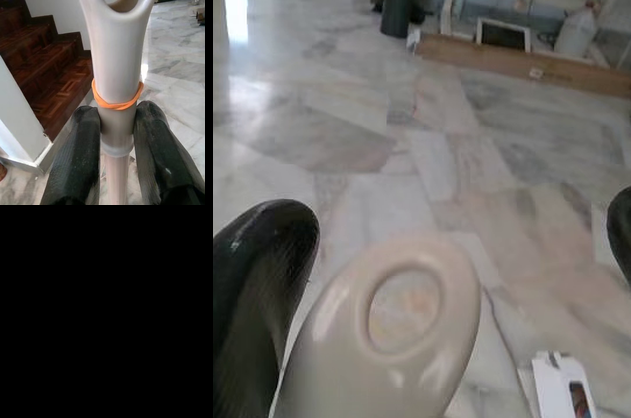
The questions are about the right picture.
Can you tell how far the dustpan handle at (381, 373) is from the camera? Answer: about 7.5 centimetres
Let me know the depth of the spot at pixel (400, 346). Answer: about 7.9 centimetres
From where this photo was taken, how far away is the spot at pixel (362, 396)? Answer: about 7.4 centimetres
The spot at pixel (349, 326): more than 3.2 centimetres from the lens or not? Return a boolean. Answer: true
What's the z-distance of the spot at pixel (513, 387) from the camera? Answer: about 99.1 centimetres
